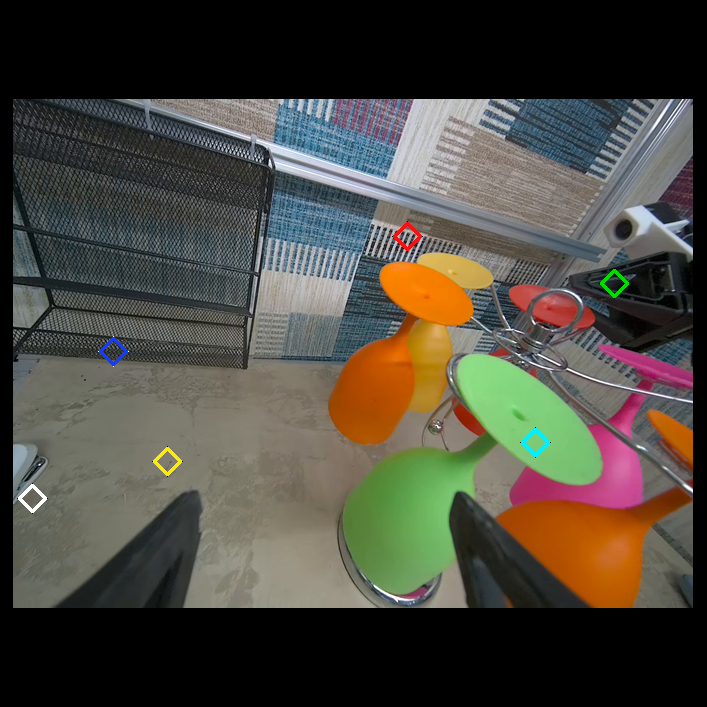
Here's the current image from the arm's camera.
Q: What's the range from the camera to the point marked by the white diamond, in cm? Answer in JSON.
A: {"answer_cm": 30.6}
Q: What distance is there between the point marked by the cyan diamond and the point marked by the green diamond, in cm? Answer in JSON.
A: {"answer_cm": 27.3}
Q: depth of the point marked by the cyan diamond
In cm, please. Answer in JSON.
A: {"answer_cm": 14.8}
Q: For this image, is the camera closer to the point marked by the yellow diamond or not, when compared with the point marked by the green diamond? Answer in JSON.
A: {"answer": false}
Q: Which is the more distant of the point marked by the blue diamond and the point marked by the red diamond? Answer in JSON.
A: {"answer": "point marked by the red diamond"}
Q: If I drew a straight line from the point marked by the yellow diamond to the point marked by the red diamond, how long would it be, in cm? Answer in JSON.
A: {"answer_cm": 59.3}
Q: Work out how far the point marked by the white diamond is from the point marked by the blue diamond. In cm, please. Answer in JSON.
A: {"answer_cm": 24.7}
